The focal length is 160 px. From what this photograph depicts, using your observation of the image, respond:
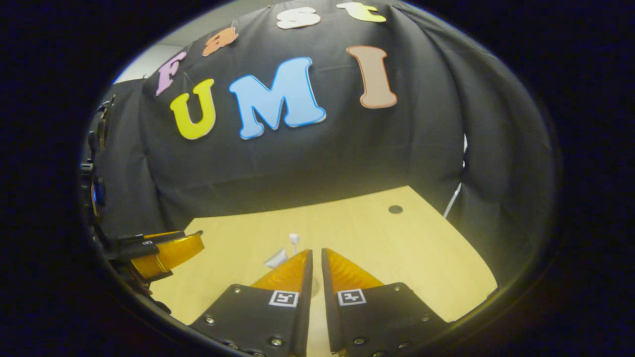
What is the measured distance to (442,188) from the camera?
25.49 inches

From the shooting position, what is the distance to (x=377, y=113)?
20.24 inches

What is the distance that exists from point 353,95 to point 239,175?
0.56m

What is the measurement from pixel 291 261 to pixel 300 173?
0.51 m

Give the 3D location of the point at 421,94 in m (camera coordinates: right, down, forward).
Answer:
(0.416, -0.401, 0.451)

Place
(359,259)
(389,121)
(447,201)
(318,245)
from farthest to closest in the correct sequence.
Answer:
(447,201), (389,121), (318,245), (359,259)

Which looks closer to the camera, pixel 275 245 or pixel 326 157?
pixel 275 245

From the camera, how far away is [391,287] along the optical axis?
6.8 centimetres

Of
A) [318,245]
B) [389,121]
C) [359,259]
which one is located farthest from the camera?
[389,121]

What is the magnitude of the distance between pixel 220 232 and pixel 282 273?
2.004ft

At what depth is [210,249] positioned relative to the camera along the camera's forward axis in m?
0.44

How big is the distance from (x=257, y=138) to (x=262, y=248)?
432mm

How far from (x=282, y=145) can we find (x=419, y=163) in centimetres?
58.0

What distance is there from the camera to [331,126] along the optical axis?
531 mm

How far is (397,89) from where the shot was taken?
1.509ft

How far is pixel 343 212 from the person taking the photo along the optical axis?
22.18 inches

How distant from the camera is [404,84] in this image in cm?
44.3

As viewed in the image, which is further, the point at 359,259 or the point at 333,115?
the point at 333,115

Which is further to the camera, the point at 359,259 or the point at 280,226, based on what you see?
the point at 280,226

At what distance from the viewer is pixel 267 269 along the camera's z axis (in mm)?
360

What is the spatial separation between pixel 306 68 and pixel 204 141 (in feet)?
1.68

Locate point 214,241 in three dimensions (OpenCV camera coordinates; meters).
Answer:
(-0.411, 0.263, 0.490)

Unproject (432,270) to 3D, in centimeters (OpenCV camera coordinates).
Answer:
(27.6, 24.4, 25.4)
